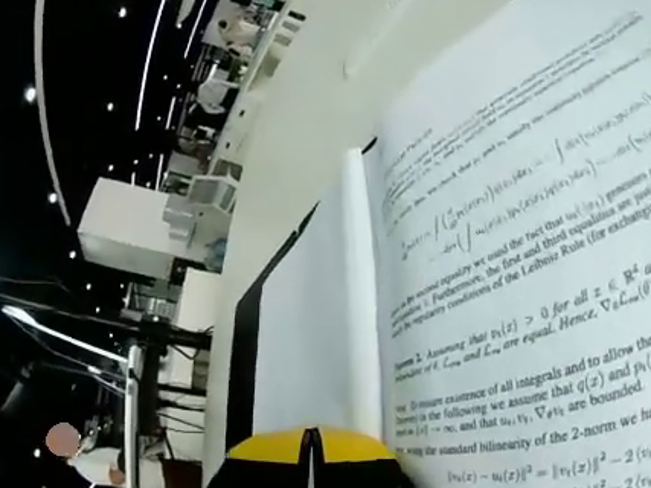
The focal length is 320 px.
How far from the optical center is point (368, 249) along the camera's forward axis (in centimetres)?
13.6

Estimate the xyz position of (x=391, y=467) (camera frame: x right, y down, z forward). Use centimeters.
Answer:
(2.0, 6.2, 7.3)

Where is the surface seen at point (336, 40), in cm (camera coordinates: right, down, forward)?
(1.7, -25.7, 34.5)

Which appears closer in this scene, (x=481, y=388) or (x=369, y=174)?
(x=481, y=388)

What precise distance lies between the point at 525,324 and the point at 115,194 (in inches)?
194.62

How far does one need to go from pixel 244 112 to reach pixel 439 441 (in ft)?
8.445

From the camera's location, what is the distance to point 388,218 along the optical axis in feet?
0.415

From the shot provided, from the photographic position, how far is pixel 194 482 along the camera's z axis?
1.400m

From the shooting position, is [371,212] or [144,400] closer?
[371,212]

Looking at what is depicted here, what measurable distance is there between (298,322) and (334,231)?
0.063 metres

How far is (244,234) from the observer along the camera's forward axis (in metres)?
0.482

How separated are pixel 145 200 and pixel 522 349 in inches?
185.07

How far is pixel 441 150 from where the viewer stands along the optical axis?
0.349ft

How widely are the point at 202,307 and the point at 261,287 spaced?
1.713 m

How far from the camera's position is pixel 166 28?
3816 mm

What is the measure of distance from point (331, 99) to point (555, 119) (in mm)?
246

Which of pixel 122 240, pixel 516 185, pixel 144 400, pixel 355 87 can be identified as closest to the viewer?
pixel 516 185

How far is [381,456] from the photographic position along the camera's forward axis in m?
0.079

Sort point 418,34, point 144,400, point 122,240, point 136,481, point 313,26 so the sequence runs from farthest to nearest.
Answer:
point 122,240 → point 313,26 → point 144,400 → point 136,481 → point 418,34

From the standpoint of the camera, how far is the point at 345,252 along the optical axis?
15.3 cm

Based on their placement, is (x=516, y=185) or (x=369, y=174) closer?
(x=516, y=185)

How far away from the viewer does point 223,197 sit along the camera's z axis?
10.268 ft

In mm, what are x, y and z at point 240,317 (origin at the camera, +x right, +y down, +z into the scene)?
(-100, 86, 362)
